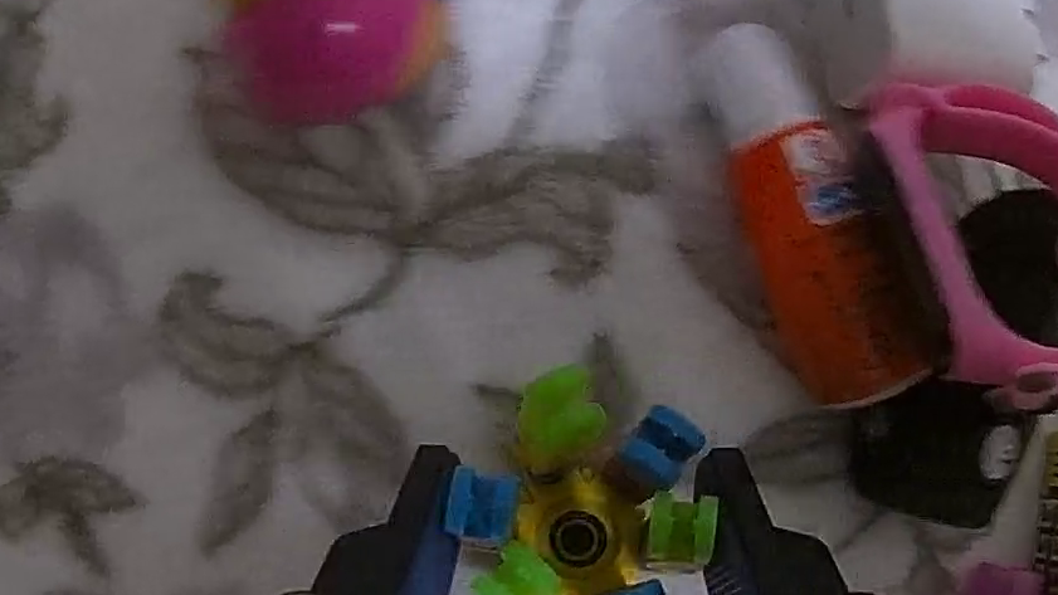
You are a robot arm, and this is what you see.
If the multicoloured spinner toy tows the orange bottle at <853, 340> behind it, which way is the pair heading in the image, left or right? Left
Would moving the pink watch a bit to the left, as the camera sees it, bring it sideways closer to the multicoloured spinner toy? Yes
Zoomed in at the top of this image and scrolling down, which of the pink watch or the orange bottle at <853, 340> comes into view first? The pink watch
